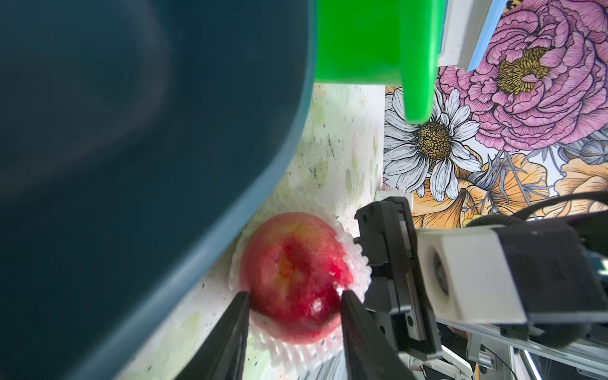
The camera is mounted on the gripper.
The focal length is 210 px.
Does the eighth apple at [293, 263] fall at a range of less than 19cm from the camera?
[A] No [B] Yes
B
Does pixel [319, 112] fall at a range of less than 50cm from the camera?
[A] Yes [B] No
A
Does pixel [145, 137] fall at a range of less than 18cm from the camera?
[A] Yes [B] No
A
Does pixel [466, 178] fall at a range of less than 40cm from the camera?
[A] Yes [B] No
B
